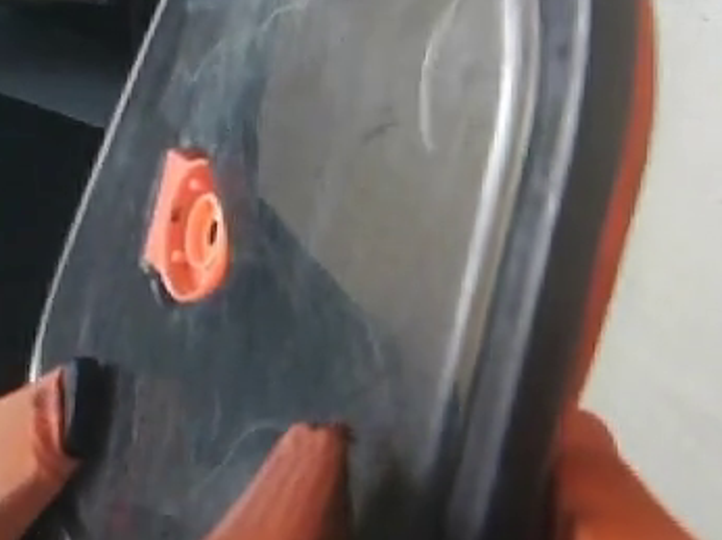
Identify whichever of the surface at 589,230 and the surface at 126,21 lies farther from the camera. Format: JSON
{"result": "surface at 126,21"}

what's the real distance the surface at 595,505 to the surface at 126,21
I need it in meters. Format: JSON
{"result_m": 1.91}

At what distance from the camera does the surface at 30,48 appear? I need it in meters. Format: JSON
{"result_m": 1.96}

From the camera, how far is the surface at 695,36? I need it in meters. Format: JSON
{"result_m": 0.40}

